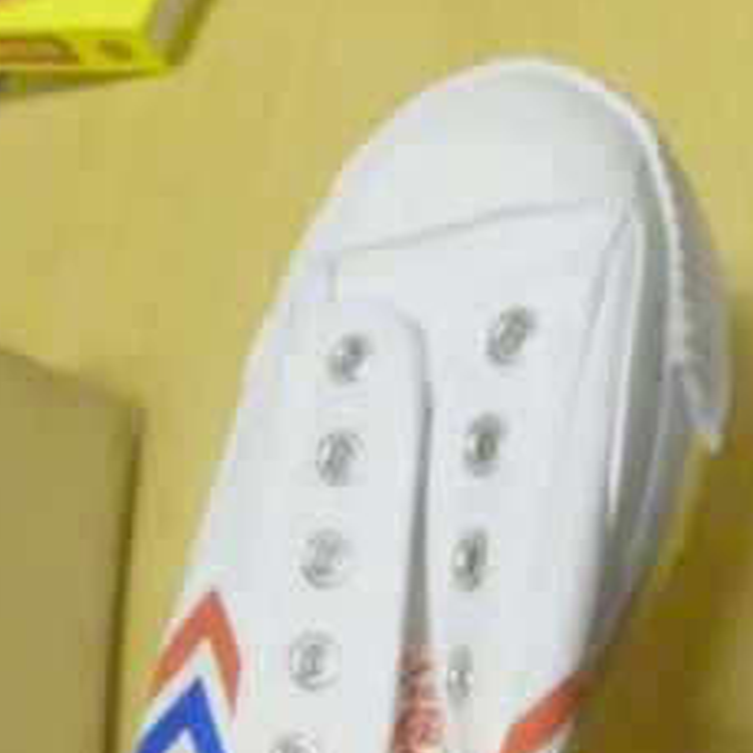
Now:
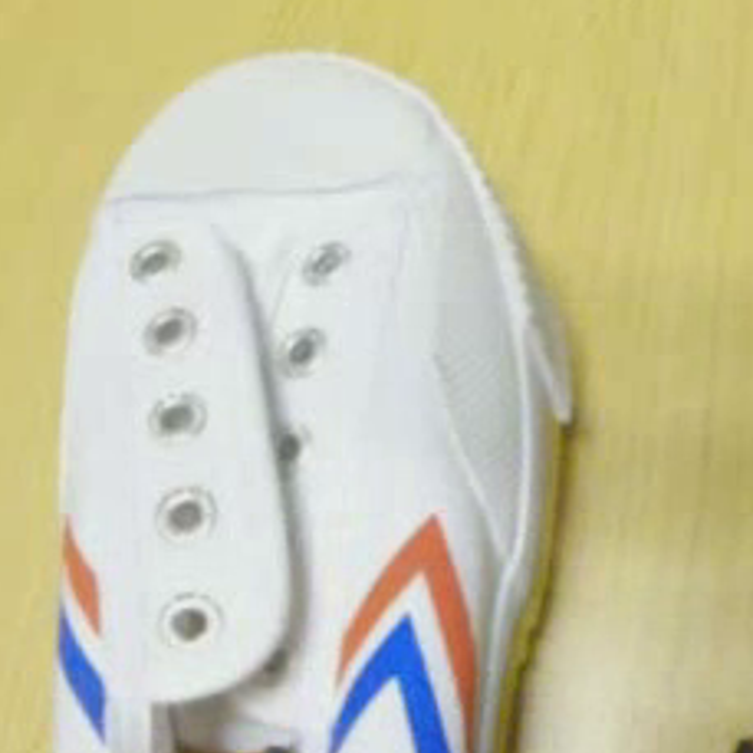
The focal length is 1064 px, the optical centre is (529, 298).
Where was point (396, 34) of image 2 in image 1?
out of view
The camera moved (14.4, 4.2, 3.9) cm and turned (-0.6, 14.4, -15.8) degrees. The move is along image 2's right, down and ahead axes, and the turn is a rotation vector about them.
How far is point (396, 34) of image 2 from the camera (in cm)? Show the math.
In image 1: out of view, so can't triangulate
Estimated depth ≈ 27.2 cm
